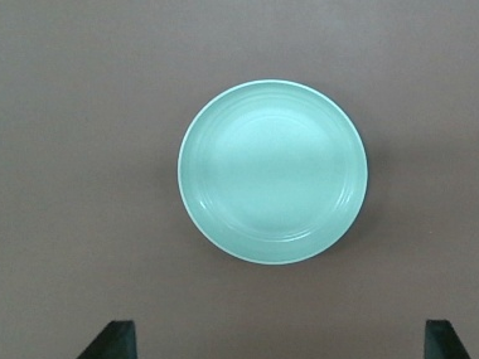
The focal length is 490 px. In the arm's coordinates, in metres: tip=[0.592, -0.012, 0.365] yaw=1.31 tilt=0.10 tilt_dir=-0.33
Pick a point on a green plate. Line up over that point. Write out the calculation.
Green plate: pixel (274, 163)
Where the gripper would land: (305, 140)
Offset right in the picture ≈ -0.035 m
Offset up in the picture ≈ -0.025 m
Picture right, in the arm's axes = (cos(yaw), sin(yaw)) = (cos(1.31), sin(1.31)) = (0.258, 0.966)
Picture up, in the arm's axes = (-sin(yaw), cos(yaw)) = (-0.966, 0.258)
Move = offset right * picture right + offset up * picture up = -0.035 * (0.258, 0.966) + (-0.025) * (-0.966, 0.258) = (0.015, -0.040) m
New position = tip + move = (0.592, -0.012) + (0.015, -0.040) = (0.607, -0.052) m
Length of the move = sqrt(0.015^2 + (-0.040)^2) = 0.043 m
Lined up to begin with (within 0.02 m)? 0.043 >= 0.02, so no
